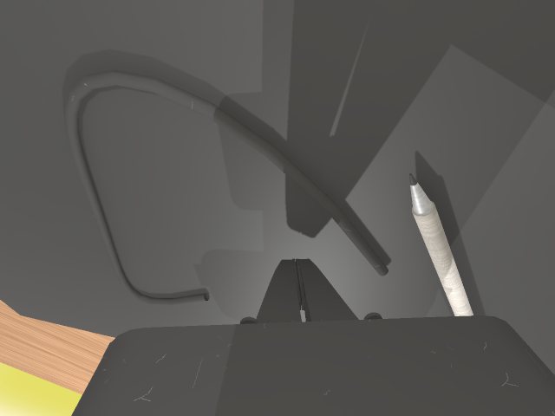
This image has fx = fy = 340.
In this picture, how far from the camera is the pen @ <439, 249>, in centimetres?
Roughly 12.3 centimetres.

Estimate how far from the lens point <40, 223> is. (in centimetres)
I'd say 19.5 centimetres.

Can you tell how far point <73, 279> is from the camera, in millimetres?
I'd say 244 millimetres.

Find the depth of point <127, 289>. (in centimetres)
22.3 centimetres from the camera.

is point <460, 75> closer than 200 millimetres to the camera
Yes

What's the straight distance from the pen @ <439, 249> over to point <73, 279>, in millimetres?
Roughly 241 millimetres.

